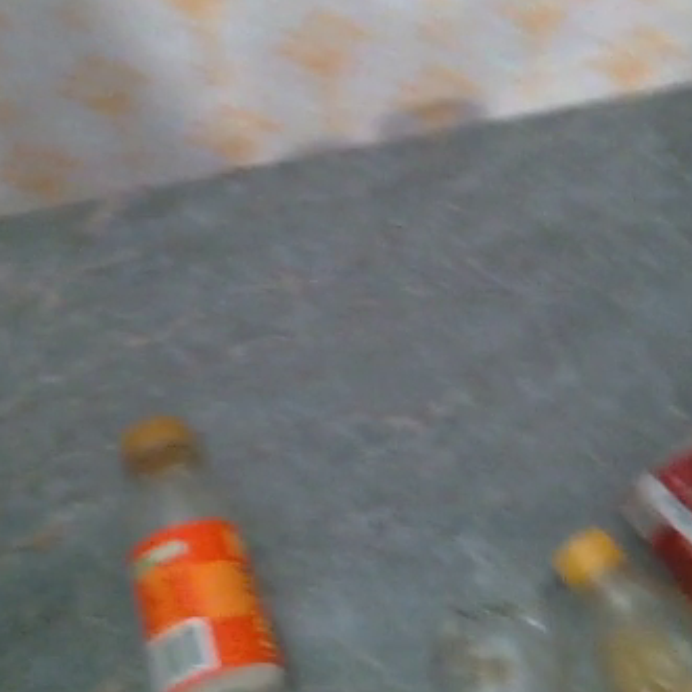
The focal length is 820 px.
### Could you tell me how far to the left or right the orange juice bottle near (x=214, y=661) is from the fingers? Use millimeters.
Estimate: 44 millimeters left.

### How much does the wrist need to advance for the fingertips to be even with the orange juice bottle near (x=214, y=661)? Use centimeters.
19.3 centimeters more.

